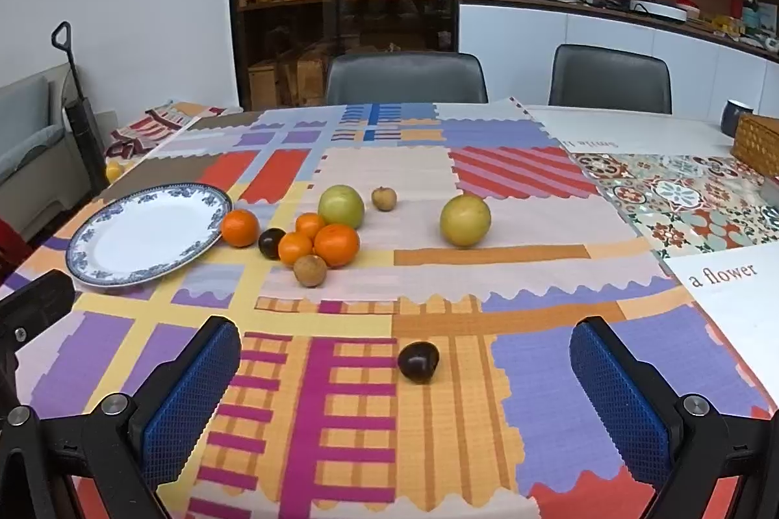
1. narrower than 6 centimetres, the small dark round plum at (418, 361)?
yes
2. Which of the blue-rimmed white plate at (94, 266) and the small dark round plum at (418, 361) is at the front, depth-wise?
small dark round plum
